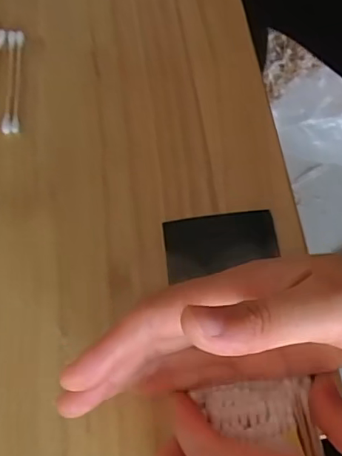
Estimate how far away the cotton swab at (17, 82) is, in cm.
31.6
